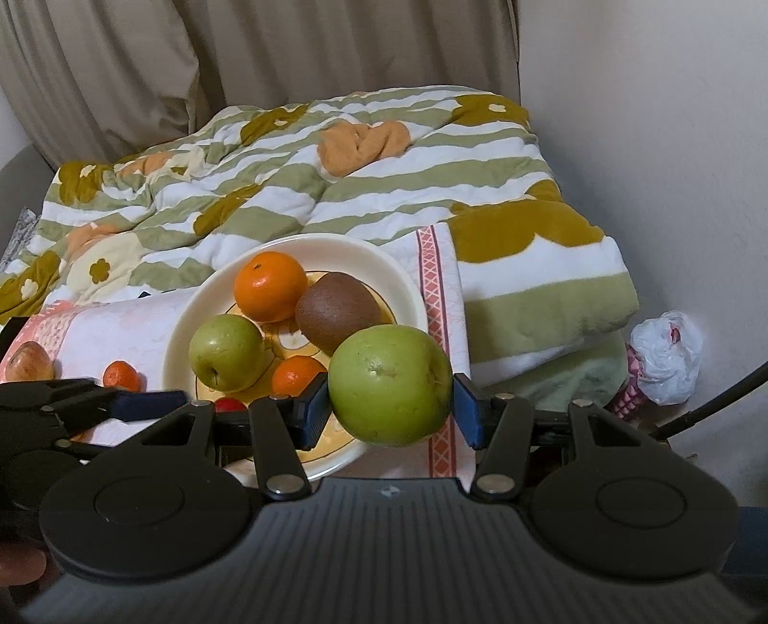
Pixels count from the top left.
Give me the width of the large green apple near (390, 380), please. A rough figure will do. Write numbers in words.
Forty-three millimetres

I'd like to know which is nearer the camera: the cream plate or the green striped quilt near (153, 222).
The cream plate

